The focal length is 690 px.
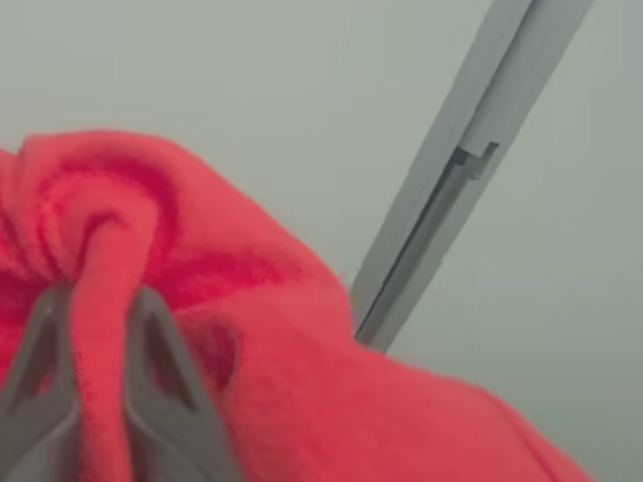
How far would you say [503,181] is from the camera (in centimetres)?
68.0

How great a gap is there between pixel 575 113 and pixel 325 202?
215mm

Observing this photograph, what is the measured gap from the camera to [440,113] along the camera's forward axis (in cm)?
63.2

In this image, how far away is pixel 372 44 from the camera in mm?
582

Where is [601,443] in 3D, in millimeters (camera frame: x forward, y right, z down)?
(868, 295, 223)

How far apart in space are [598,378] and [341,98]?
42.8 cm

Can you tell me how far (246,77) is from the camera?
1.857 feet

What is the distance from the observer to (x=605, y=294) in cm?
76.4

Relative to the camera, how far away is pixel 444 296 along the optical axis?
2.388 feet

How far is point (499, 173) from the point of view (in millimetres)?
674

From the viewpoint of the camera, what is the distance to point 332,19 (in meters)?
0.564

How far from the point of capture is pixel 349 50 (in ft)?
1.898

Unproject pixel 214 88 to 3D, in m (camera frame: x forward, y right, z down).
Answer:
(0.562, -0.085, -0.123)

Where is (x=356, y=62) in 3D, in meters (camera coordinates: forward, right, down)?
(0.586, 0.025, -0.141)

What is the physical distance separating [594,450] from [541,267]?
0.864ft

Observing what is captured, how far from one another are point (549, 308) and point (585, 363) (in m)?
0.088
